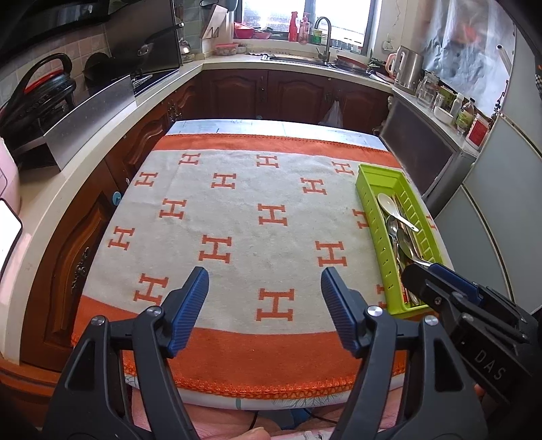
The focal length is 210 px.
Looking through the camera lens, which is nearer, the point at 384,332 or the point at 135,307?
the point at 384,332

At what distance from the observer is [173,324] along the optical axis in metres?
0.070

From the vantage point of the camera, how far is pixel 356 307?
0.259 ft

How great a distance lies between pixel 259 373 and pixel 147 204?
335 millimetres

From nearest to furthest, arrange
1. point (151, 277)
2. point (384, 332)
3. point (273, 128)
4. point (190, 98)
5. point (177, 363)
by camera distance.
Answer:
point (384, 332) → point (177, 363) → point (151, 277) → point (273, 128) → point (190, 98)

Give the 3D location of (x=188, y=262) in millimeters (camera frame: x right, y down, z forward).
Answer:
(-111, 73, 281)

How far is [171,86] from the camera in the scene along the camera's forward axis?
1.966ft

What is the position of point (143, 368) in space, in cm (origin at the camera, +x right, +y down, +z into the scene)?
(-4.0, 5.1, 4.5)

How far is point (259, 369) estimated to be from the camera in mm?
194

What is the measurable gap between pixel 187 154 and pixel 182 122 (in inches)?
8.09

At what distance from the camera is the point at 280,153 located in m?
0.468

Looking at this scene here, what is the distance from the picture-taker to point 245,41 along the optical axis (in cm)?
114.1

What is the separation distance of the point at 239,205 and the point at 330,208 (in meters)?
0.164

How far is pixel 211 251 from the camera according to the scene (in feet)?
0.973

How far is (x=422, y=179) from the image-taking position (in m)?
0.733

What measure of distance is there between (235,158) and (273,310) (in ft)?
1.060

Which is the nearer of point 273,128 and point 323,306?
point 323,306

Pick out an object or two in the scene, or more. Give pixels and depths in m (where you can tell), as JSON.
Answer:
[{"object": "orange-and-cream H-patterned cloth", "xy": [236, 220], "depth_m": 0.337}, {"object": "pale L-shaped counter", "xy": [101, 135], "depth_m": 0.344}, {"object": "window", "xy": [275, 16]}, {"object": "sink faucet", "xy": [329, 40], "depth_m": 1.073}, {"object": "grey fridge", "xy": [508, 202]}]
